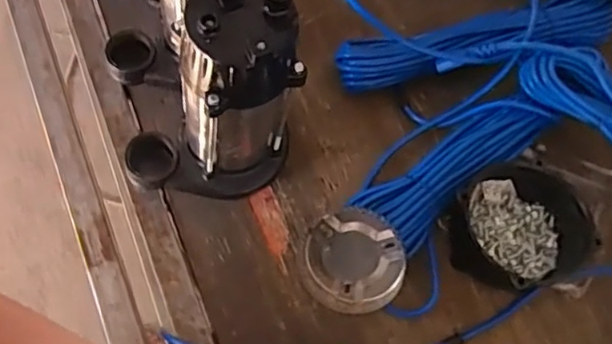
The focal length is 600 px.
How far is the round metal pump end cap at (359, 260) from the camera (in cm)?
62.4
